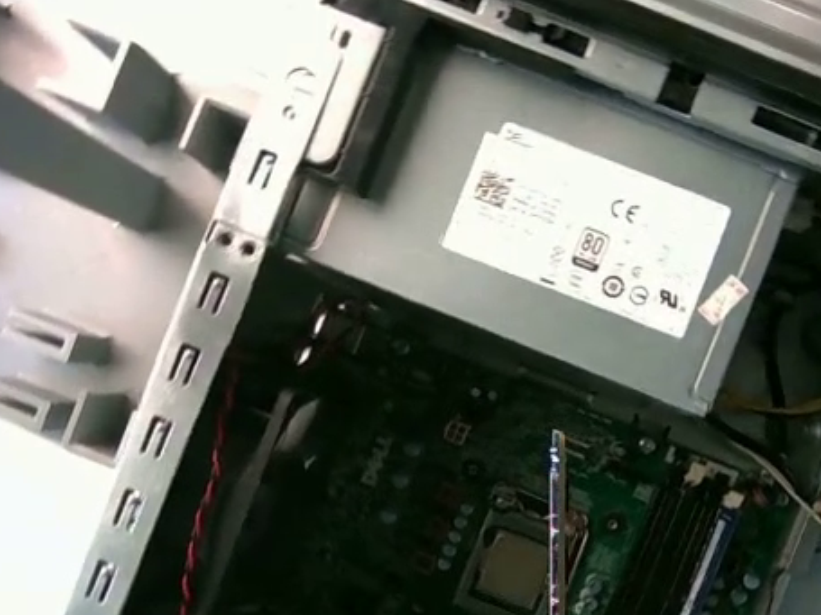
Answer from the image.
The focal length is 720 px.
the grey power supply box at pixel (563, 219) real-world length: 4.5 in
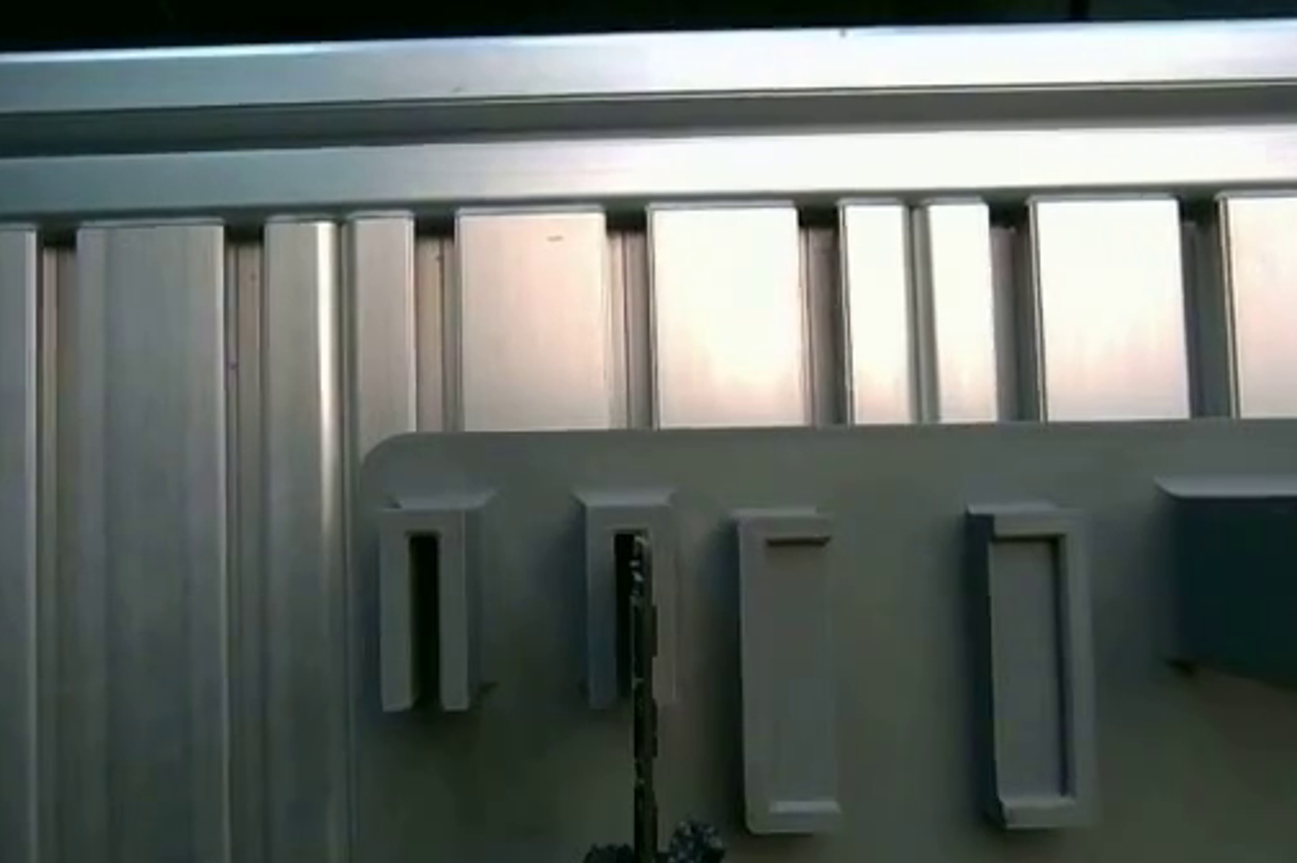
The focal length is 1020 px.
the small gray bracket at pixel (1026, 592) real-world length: 2.3 in
